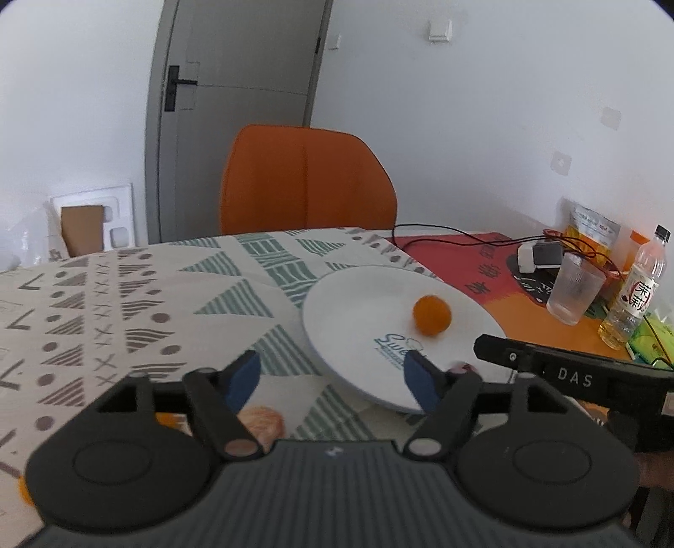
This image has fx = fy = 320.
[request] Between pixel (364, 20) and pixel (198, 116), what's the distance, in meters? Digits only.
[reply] 0.918
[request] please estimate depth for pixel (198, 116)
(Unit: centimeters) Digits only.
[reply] 126.3
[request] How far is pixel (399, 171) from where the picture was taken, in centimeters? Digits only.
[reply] 111.7
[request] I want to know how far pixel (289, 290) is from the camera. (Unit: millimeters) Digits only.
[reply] 352
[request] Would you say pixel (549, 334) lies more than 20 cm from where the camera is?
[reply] yes
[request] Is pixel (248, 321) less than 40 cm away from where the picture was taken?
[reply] yes
